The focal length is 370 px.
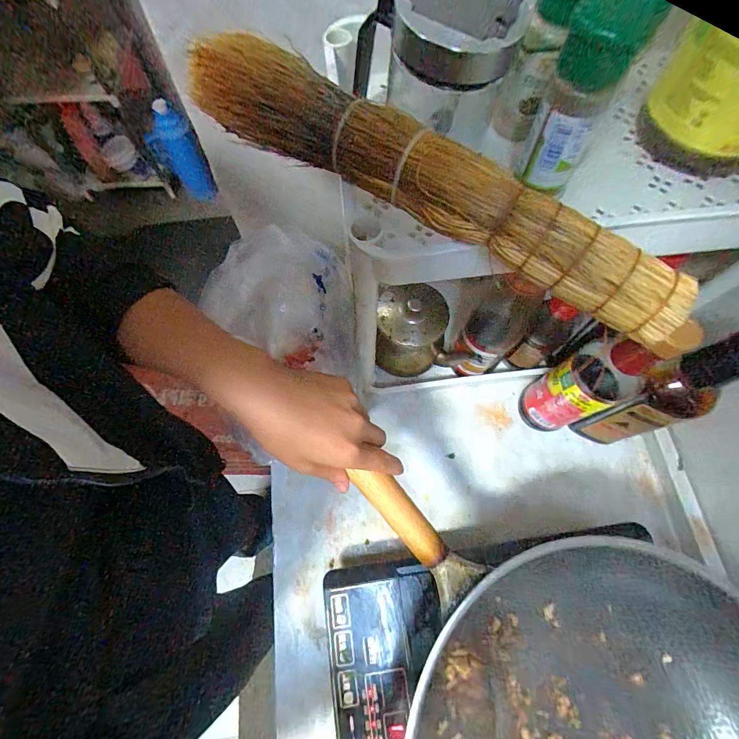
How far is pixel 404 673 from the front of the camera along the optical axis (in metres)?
0.35

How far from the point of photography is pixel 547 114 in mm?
227

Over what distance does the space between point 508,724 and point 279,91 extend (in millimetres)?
510

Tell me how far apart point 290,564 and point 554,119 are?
478mm

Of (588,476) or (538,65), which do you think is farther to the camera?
(588,476)

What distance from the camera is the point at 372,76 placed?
32.0 cm

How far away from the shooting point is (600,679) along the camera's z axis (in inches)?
13.62

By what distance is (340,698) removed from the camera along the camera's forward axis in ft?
1.13

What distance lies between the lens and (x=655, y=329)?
182 millimetres

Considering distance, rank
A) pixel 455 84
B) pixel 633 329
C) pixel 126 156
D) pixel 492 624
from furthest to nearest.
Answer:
pixel 126 156
pixel 492 624
pixel 455 84
pixel 633 329

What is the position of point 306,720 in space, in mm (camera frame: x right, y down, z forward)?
(-64, 352, 376)

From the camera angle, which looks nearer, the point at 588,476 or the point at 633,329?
the point at 633,329

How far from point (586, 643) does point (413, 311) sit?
14.32 inches

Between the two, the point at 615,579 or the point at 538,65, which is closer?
the point at 538,65

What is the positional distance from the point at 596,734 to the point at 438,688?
0.494 ft

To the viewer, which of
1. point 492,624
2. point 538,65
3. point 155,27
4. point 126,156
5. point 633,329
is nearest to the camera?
point 633,329

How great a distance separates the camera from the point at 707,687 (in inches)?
13.16

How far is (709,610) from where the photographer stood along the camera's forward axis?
1.129 feet

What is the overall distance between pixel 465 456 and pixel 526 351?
15.3 cm

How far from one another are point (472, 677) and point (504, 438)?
259 mm

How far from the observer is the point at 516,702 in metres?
0.34

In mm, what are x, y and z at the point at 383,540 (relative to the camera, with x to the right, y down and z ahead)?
(16, 202, 440)

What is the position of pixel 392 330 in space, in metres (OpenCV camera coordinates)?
(0.026, -0.043, 0.414)
